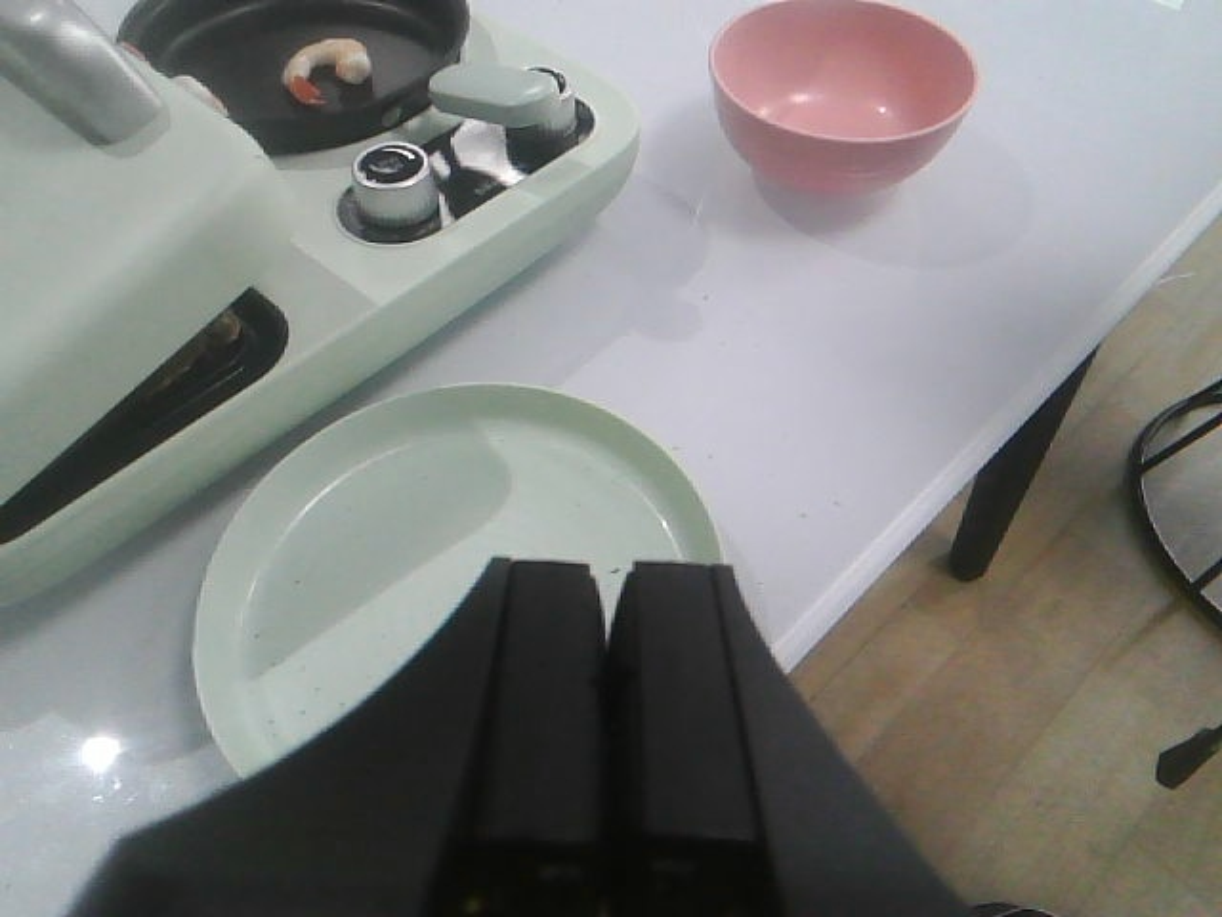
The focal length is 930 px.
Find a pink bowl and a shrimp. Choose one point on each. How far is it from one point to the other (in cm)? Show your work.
Pink bowl: at (837, 94), depth ≈ 53.0 cm
Shrimp: at (346, 56), depth ≈ 46.1 cm
Offset across the image ≈ 25.7 cm
Depth offset = 53.0 - 46.1 = 6.9 cm
Straight-line distance = √(offset across the image² + depth offset²) = √(25.7² + 6.9²) = 26.6 cm
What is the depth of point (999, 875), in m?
1.082
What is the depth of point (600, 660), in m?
0.096
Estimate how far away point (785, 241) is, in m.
0.482
